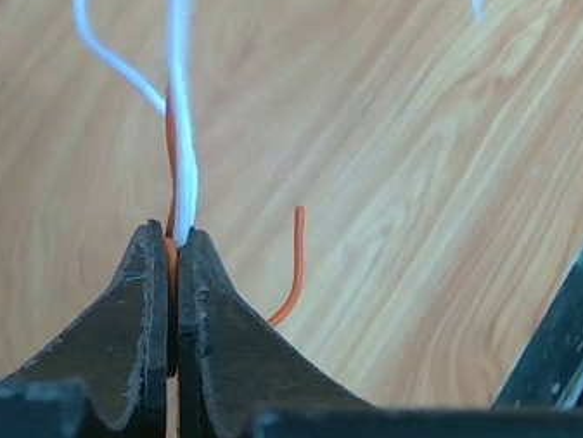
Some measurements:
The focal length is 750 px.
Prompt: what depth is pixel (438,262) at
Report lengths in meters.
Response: approx. 0.326 meters

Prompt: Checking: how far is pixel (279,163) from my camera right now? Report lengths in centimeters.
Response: approx. 30.2 centimeters

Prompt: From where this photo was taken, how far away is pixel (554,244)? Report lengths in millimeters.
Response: approx. 347 millimeters

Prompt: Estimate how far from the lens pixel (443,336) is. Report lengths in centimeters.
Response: approx. 32.5 centimeters

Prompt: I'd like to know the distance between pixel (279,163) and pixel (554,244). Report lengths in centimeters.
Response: approx. 13.1 centimeters

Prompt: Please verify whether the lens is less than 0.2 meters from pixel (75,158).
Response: no

